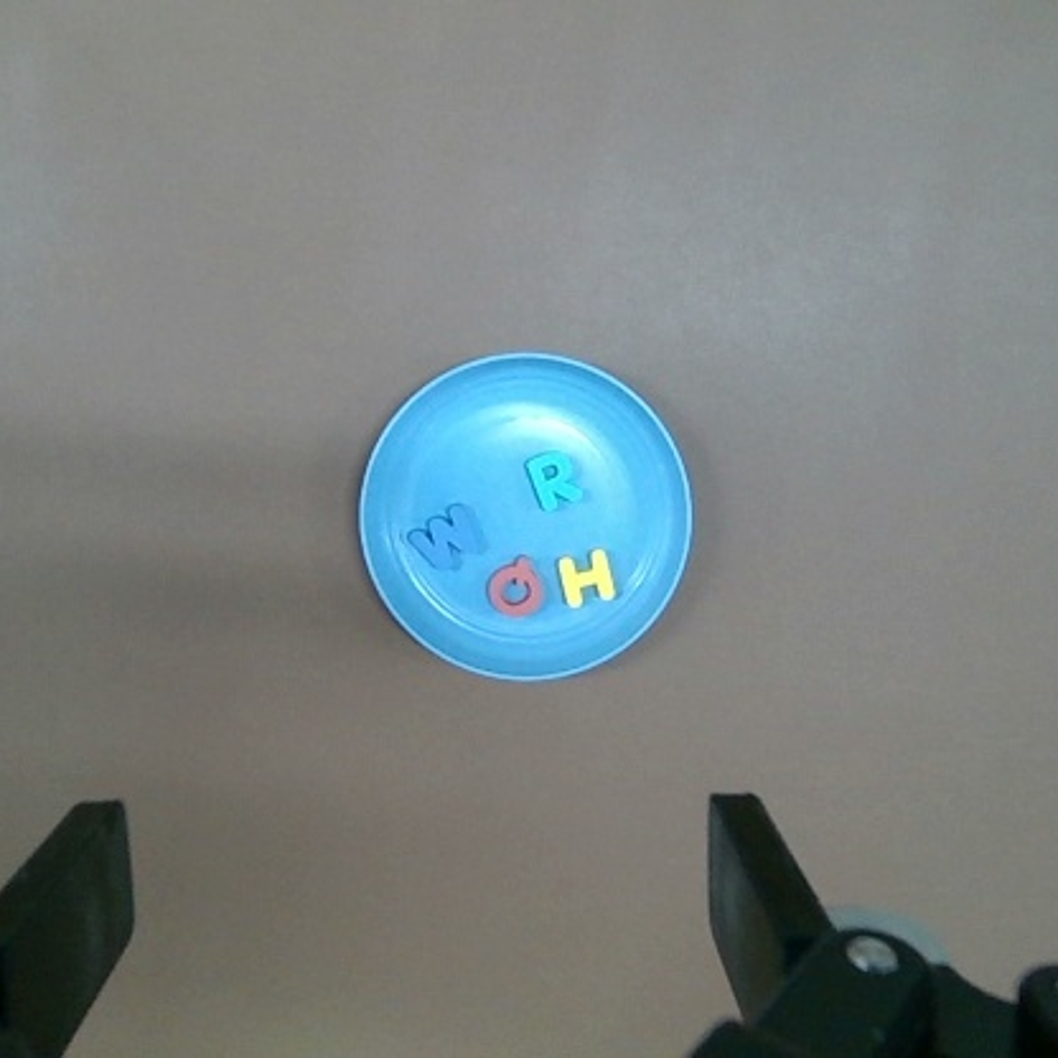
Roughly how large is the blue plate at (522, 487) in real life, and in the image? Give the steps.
True size: about 19.8 cm
Edges: (359, 517), (690, 517)
Apparent size = 690 - 359 = 331 px
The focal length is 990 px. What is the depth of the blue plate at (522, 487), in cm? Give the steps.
Depth = focal length * true size / apparent size = 990 * 19.8 / 331 = 59.2 cm
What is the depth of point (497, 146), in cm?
58.8
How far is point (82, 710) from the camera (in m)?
0.641
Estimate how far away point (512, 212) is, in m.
0.592
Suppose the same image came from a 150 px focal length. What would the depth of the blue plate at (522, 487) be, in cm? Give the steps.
Depth = focal length * true size / apparent size = 150 * 19.8 / 331 = 9.0 cm
